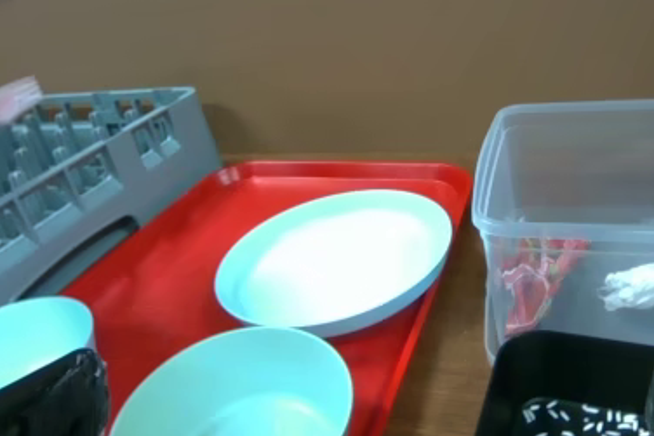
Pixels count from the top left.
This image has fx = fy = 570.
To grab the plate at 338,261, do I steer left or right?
left
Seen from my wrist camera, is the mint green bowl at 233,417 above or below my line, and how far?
18.8 centimeters down
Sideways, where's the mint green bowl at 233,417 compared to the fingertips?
8.2 centimeters left
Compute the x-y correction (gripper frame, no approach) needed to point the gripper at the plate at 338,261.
3.4 centimeters left and 18.6 centimeters down
